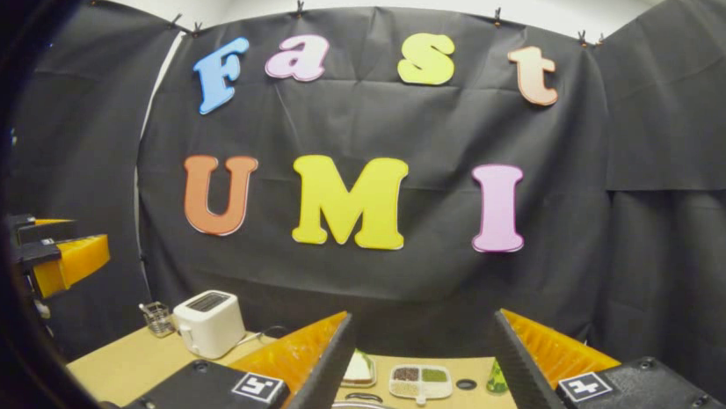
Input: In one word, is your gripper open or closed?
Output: Open
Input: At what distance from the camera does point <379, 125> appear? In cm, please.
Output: 88.3
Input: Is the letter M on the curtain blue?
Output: No, it's yellow.
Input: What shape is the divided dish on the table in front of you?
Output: The divided dish is roughly rectangular with rounded corners.
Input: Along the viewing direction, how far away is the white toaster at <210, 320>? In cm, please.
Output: 60.3
